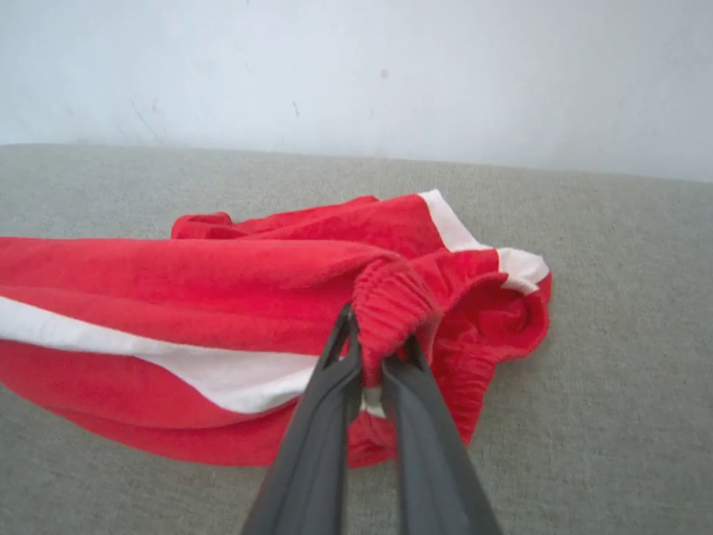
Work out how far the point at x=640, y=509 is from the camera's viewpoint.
Measured from the camera, the point at x=640, y=509 is 155 mm away.

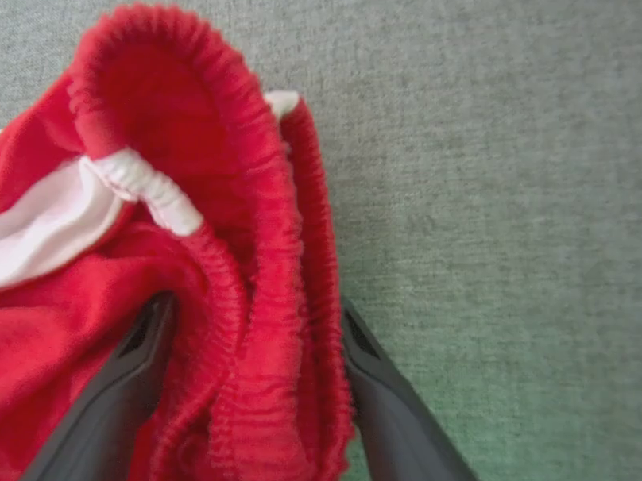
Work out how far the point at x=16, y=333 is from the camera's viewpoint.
Measured from the camera, the point at x=16, y=333 is 78 mm away.

